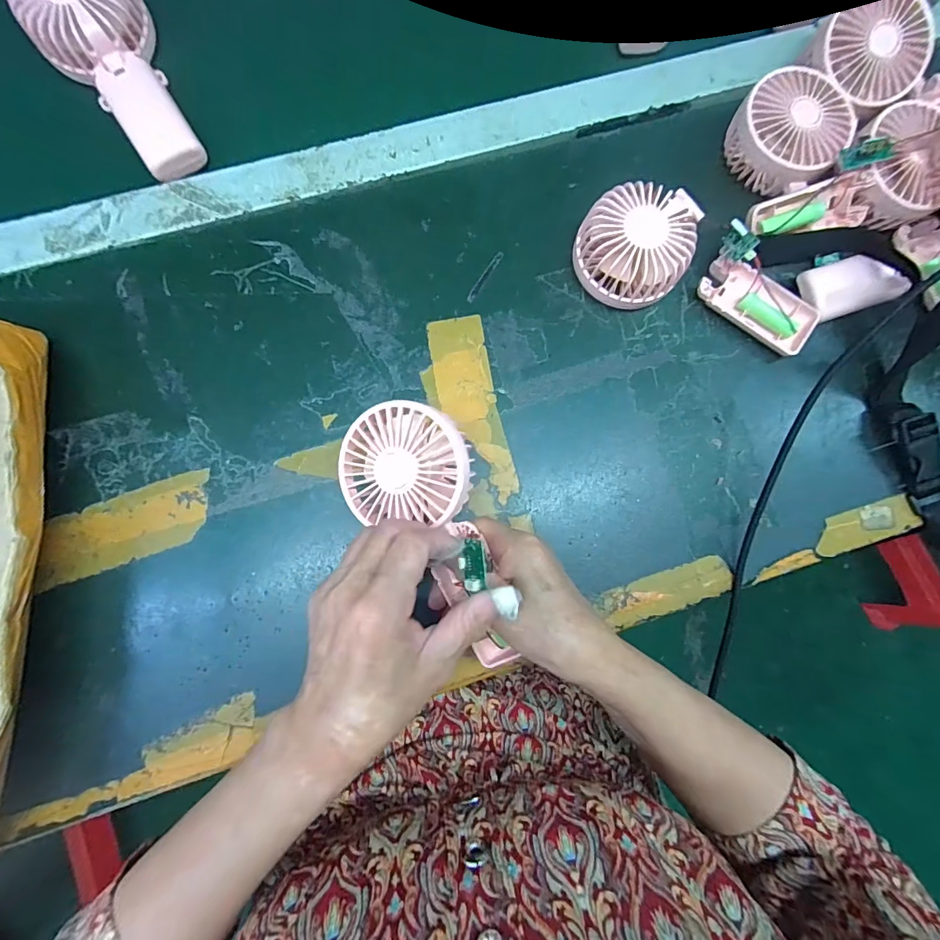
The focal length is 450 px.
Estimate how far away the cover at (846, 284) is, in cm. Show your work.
Opposite edges: (803, 300), (895, 269)
Actual size ≈ 7.8 cm
Apparent size = √((895 - 803)² + (300 - 269)²) = 97 px
Depth = focal length × actual size / apparent size = 450 × 7.8 / 97 = 36.2 cm
